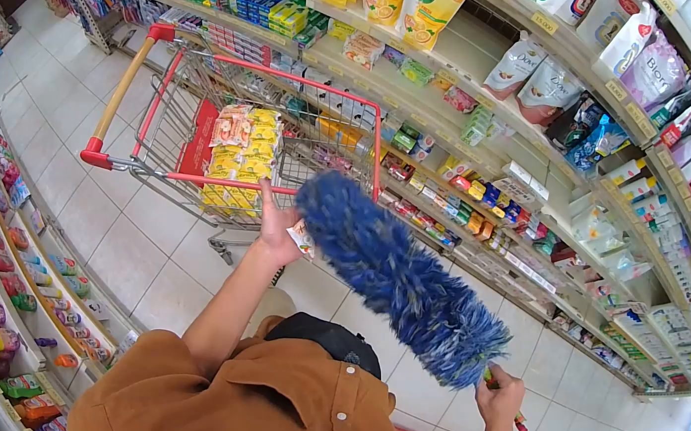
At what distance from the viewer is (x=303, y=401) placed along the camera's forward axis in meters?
0.29

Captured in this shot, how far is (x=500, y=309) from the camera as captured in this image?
1.43 metres

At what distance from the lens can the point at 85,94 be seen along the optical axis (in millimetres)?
1203

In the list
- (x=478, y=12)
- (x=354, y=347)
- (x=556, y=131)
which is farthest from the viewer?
(x=478, y=12)

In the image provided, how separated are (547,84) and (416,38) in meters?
0.32

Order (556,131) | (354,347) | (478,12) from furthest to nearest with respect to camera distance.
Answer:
(478,12) > (556,131) > (354,347)

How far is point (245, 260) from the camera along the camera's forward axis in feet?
1.39

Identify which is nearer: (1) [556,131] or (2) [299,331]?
(2) [299,331]

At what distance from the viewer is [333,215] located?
42.8 cm

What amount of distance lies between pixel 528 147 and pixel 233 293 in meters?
0.93

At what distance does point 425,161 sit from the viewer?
99.3 cm

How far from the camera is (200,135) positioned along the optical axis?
748 mm

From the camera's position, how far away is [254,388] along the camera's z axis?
27.6cm

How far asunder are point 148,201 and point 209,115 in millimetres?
708

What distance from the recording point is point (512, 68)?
1.748 feet

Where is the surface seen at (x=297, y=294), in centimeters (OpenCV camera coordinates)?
(-19.9, 33.6, 124.9)

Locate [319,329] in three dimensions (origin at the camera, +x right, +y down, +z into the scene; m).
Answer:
(-0.040, 0.183, 0.465)

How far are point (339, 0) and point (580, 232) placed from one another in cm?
96.0

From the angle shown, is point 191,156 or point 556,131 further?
point 191,156

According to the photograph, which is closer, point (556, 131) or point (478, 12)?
point (556, 131)

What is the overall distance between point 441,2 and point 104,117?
0.75 metres

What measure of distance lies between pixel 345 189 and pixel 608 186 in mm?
668

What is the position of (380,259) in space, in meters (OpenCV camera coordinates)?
(0.048, 0.062, 0.419)
